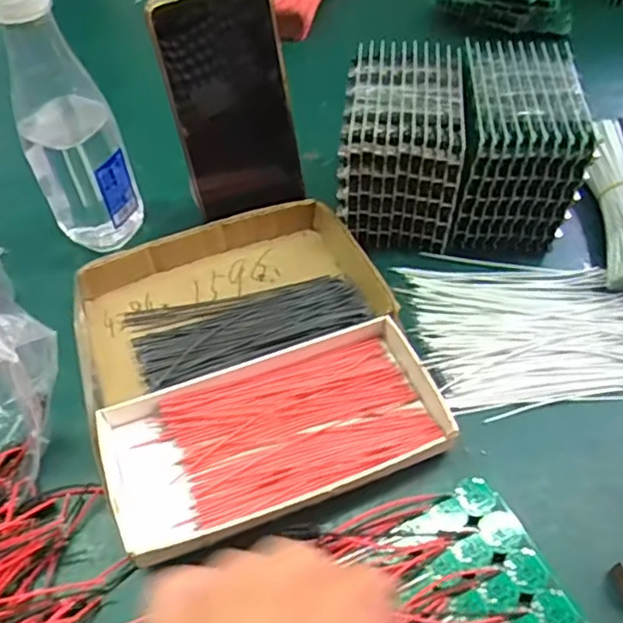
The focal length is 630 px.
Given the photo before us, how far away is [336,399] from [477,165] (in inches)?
6.93

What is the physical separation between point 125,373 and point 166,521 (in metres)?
0.107

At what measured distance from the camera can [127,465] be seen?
1.197 feet

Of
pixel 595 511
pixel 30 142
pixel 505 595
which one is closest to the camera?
pixel 505 595

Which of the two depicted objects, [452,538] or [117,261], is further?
[117,261]

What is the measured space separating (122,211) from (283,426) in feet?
0.660

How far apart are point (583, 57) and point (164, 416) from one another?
58.8 cm

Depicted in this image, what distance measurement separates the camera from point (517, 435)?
37.9 centimetres

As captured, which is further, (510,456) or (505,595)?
(510,456)

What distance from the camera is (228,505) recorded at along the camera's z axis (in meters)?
0.346

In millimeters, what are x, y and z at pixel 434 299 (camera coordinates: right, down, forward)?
(86, -9, 441)

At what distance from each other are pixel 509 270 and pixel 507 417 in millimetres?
122

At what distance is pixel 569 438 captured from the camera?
38.2 cm

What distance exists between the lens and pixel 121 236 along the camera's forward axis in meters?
0.475

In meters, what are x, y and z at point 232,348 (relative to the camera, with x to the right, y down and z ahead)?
(-0.050, 0.024, 0.406)

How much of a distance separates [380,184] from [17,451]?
0.919 feet

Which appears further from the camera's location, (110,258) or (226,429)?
(110,258)

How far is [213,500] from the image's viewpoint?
34.9cm

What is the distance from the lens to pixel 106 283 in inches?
17.01

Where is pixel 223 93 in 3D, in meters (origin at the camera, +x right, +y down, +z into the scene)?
(-0.120, -0.297, 0.858)

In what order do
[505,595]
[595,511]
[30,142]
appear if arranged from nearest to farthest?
[505,595]
[595,511]
[30,142]

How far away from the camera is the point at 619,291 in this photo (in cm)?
42.7

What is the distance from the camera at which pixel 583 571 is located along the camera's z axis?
333 millimetres
